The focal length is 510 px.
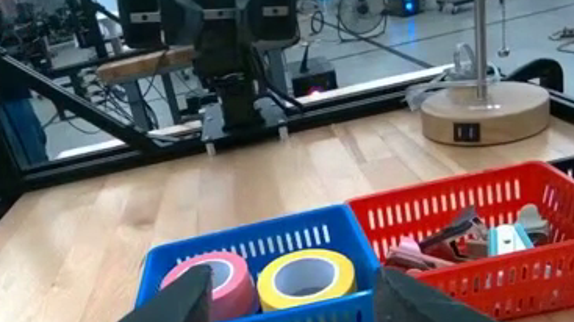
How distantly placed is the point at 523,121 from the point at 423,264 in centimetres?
29.3

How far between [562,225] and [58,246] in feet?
1.57

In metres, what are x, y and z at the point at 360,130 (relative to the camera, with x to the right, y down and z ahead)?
(0.097, -0.040, 0.703)

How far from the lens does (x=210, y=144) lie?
71.9 cm

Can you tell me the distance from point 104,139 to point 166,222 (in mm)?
341

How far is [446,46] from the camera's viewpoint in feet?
12.68

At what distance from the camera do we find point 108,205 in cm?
62.3

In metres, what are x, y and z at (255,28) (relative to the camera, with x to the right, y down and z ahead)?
(-0.036, -0.145, 0.575)

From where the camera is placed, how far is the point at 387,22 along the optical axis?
4.71m

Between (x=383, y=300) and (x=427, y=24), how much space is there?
15.565ft

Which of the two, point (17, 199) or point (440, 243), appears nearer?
point (440, 243)

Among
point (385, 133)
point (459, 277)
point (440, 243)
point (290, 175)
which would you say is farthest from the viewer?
point (385, 133)

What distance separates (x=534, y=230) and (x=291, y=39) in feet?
1.14

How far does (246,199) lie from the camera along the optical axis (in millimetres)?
562

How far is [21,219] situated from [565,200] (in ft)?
1.99

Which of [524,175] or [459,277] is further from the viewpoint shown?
[524,175]

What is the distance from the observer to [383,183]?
53.7 cm

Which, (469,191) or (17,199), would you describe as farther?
(17,199)

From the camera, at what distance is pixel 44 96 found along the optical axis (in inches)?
27.12

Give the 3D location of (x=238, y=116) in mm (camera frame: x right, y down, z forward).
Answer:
(-71, -63, 738)

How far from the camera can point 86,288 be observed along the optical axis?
1.456 ft

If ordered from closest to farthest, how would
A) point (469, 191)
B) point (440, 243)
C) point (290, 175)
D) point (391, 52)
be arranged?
point (440, 243) < point (469, 191) < point (290, 175) < point (391, 52)

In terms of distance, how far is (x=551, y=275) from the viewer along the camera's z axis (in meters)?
0.30
